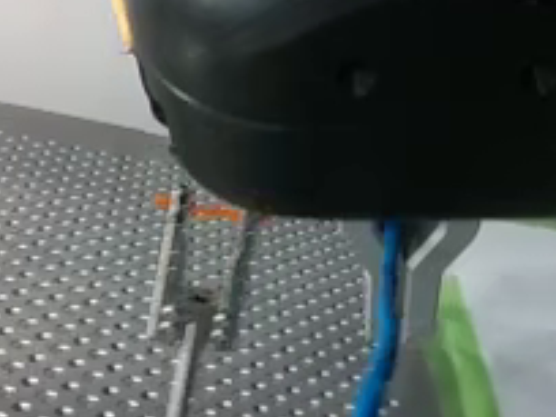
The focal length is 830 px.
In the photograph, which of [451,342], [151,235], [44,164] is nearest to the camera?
[451,342]

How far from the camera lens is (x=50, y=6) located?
3.823 feet

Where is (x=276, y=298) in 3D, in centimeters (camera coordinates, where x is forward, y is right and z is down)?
(55.7, -0.1, 6.1)

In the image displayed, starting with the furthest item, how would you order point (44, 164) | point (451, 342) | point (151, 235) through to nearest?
point (44, 164) > point (151, 235) > point (451, 342)

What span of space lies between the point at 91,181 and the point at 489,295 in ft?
1.051

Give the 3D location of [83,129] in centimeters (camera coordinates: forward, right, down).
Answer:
(73.5, -16.6, -6.7)

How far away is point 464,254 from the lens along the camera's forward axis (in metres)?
0.690

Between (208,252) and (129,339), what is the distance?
0.126 m

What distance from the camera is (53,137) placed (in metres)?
0.706

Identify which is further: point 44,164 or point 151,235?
point 44,164

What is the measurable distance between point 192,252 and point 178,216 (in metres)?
0.302

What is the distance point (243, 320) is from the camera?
1.719 feet

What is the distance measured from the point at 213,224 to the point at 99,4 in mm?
641

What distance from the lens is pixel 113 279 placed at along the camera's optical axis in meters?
0.537

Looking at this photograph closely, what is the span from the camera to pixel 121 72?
1207 millimetres

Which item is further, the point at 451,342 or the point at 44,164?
the point at 44,164

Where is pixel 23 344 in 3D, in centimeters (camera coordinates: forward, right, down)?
(45.9, -13.8, 7.5)

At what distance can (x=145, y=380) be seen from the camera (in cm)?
45.0

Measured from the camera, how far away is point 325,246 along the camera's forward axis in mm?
640

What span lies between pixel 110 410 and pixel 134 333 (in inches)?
2.79

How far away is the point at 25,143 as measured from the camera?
2.255 feet

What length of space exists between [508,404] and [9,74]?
35.97 inches
